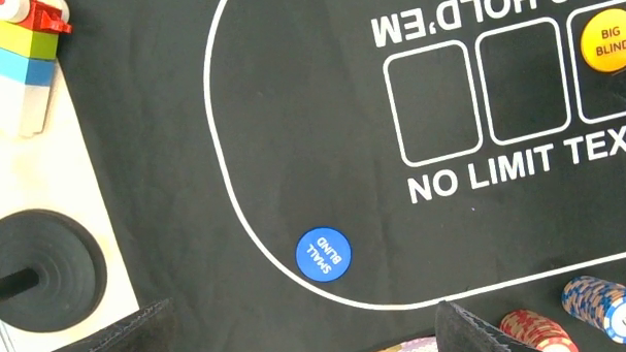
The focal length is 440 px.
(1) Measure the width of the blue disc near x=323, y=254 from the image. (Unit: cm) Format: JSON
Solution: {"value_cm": 5}
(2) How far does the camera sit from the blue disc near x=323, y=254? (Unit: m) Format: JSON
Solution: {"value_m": 0.39}
